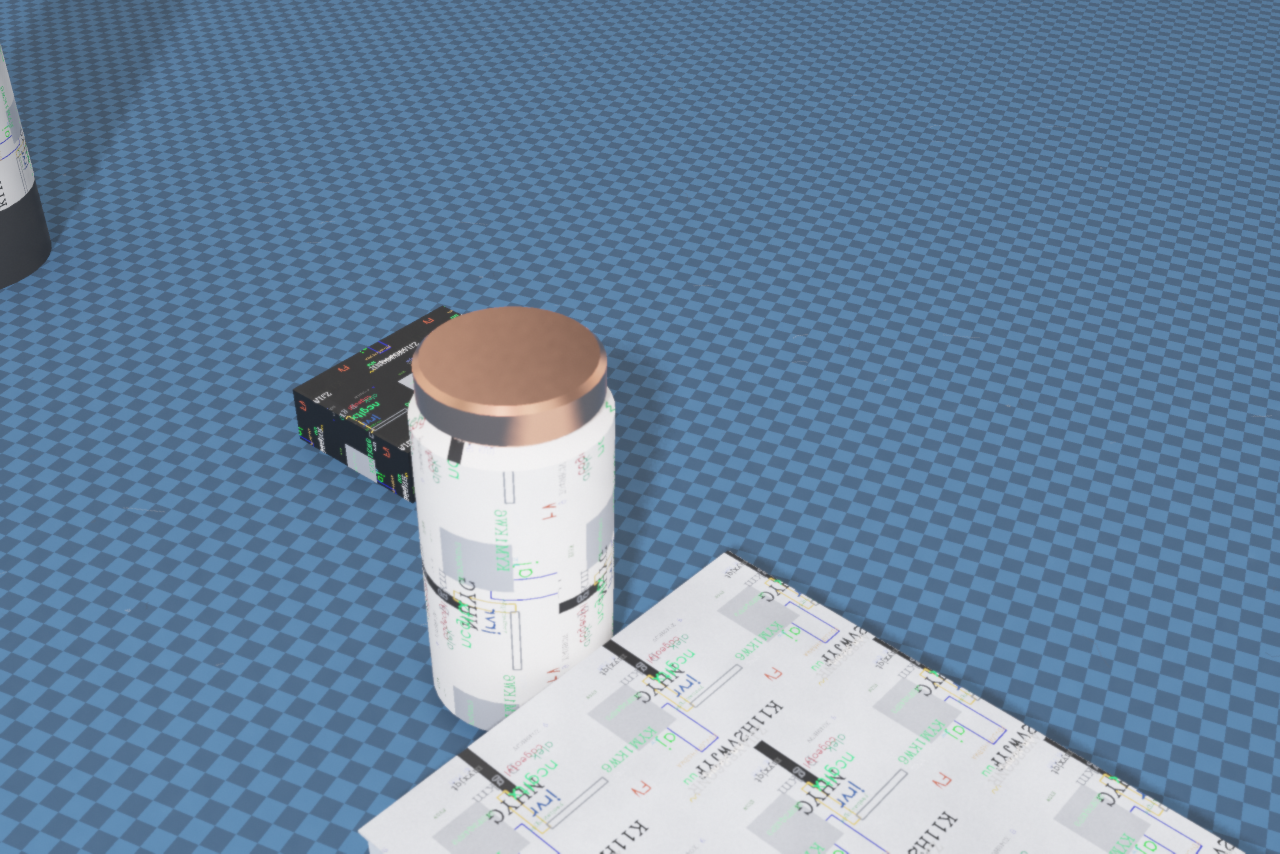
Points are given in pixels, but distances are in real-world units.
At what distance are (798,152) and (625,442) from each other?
1.041ft

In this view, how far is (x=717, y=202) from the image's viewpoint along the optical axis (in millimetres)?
809

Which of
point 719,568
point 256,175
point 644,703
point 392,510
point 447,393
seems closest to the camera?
point 447,393

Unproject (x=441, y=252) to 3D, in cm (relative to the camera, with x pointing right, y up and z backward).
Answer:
(-10.6, 9.4, -75.6)

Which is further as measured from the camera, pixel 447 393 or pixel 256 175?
pixel 256 175

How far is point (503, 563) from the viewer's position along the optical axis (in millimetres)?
432

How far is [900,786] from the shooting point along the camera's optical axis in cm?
42.7

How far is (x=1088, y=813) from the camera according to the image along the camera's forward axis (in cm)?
42.0

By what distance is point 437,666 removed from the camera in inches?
18.91

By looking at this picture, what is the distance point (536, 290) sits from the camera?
2.382 feet

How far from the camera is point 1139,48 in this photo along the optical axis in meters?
1.02

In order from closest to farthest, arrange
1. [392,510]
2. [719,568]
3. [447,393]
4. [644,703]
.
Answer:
[447,393] < [644,703] < [719,568] < [392,510]

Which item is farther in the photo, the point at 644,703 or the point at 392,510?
the point at 392,510

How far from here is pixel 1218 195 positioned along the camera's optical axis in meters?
0.83

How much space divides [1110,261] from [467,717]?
1.515 feet

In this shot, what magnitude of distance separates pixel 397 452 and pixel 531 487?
0.17 metres

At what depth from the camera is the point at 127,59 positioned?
96.5 cm

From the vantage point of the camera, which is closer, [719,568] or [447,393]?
[447,393]

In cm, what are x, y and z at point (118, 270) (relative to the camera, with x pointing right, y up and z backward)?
(-27.2, 8.2, -73.4)

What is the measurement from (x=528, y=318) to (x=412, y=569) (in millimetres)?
153

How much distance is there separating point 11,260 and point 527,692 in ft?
1.36

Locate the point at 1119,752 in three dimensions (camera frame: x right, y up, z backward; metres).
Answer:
(0.164, -0.112, -0.484)

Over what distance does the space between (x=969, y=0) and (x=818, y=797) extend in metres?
0.83
